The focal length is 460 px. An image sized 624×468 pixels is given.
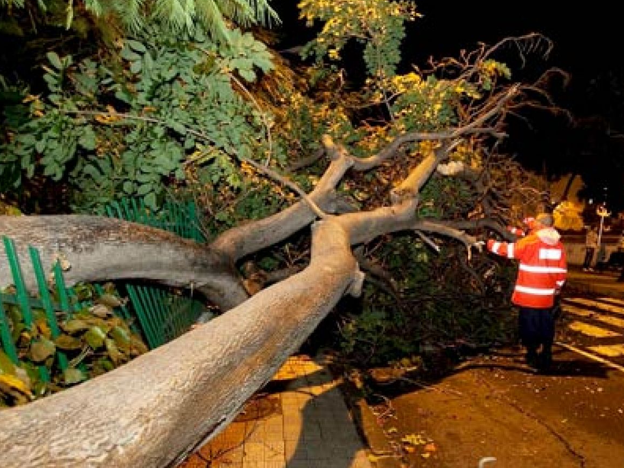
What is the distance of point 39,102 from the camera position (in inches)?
132

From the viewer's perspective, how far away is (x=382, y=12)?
18.1 feet

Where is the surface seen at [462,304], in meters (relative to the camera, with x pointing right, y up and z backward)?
(2.27, -1.07, -6.73)

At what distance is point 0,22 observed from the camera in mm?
3069

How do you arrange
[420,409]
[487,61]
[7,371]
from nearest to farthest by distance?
[7,371] → [420,409] → [487,61]

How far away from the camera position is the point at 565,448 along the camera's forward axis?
3.97 meters

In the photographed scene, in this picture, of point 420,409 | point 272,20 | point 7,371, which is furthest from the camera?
point 420,409

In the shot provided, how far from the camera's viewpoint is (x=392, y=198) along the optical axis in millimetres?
4860

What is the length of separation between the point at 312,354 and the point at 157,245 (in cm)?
435

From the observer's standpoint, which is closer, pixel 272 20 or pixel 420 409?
pixel 272 20

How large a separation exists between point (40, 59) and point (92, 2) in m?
2.59

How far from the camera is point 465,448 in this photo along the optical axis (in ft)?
13.1

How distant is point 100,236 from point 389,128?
490cm

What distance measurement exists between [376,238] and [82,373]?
4705 mm

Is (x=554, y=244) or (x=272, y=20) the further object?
(x=554, y=244)

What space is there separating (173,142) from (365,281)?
3.33 meters

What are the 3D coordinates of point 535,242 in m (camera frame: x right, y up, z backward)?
(2.77, -0.10, -5.48)

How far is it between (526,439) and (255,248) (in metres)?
3.11

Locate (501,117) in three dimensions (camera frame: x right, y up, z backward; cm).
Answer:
(253, 155, -596)

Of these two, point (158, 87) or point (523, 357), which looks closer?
point (158, 87)

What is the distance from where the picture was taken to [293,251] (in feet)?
19.0

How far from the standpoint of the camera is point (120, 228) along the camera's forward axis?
221cm

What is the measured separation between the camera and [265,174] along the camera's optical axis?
454cm
